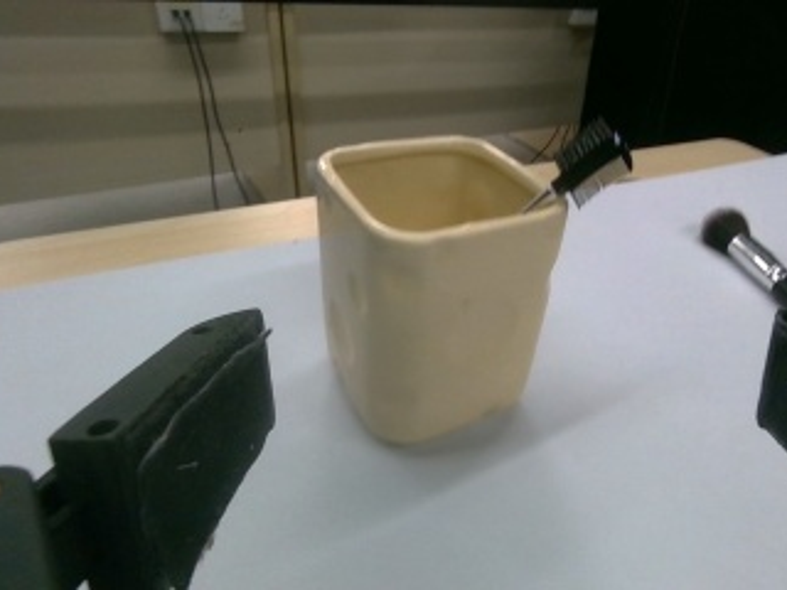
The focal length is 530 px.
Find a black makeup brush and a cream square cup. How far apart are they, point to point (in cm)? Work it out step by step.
Black makeup brush: at (756, 266), depth ≈ 36.8 cm
Cream square cup: at (436, 298), depth ≈ 18.3 cm
Difference across the image ≈ 21.6 cm
Depth difference = 36.8 - 18.3 = 18.5 cm
Straight-line distance = √(difference across the image² + depth difference²) = √(21.6² + 18.5²) = 28.4 cm
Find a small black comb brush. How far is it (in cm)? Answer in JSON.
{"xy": [586, 158], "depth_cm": 18.8}
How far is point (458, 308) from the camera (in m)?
0.191
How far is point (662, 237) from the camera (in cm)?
41.6
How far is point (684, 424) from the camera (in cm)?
26.1
